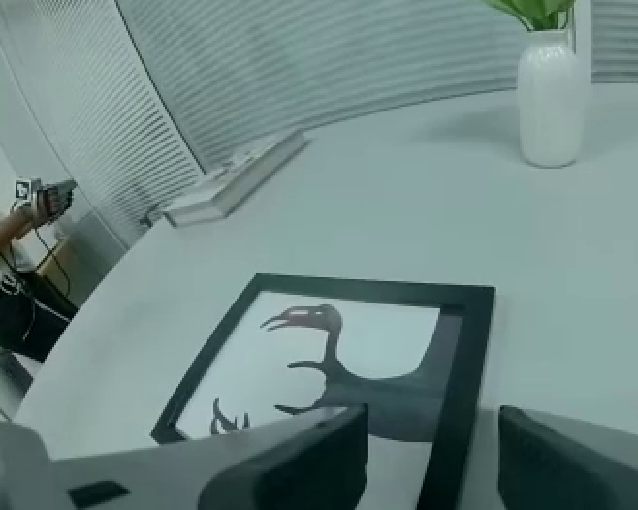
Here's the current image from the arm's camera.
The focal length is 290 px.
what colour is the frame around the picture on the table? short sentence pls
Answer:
The frame is black.
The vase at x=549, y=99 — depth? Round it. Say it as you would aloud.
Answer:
eighteen centimetres
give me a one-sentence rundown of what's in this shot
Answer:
A gripper reaches over a pale table holding a framed picture of a dark bird-like creature, a white book-like object and a white vase with green leaves, with blinds behind and part of a person at the left.
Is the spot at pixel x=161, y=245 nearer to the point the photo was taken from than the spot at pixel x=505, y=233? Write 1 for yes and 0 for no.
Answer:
0
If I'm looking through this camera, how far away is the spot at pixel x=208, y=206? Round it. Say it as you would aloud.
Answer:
forty-eight centimetres
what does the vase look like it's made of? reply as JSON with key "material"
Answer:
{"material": "ceramic"}
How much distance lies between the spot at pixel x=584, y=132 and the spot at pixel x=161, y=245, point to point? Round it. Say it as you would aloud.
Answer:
sixty-seven centimetres
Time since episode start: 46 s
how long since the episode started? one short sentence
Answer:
It has been 46 s since the episode started.
